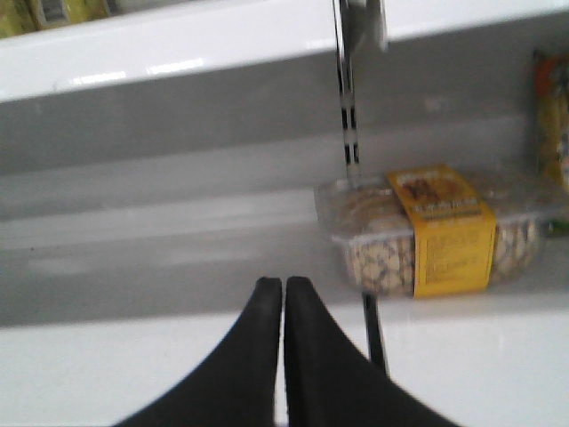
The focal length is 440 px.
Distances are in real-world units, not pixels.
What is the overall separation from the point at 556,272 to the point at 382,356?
0.704ft

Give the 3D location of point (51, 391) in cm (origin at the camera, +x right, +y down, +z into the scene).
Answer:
(-22.6, 18.3, 42.0)

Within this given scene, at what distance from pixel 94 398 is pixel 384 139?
0.45 metres

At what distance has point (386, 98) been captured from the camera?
0.57 m

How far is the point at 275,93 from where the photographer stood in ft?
1.91

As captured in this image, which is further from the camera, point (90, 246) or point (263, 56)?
point (90, 246)

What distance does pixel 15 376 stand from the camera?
448mm

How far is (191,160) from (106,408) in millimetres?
347

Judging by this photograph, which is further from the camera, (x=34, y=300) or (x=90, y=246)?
(x=90, y=246)

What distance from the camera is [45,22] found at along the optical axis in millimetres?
448

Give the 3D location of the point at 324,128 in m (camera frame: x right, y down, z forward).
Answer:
(0.050, -0.096, 0.597)

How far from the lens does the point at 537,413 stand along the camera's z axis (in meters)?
0.32

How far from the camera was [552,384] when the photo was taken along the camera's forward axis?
34.3cm

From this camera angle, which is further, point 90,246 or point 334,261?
point 90,246

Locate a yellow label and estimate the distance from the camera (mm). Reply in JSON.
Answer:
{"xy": [431, 231], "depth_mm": 404}

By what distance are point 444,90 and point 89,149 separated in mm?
502

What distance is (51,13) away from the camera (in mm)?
446

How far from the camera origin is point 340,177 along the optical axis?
625 mm
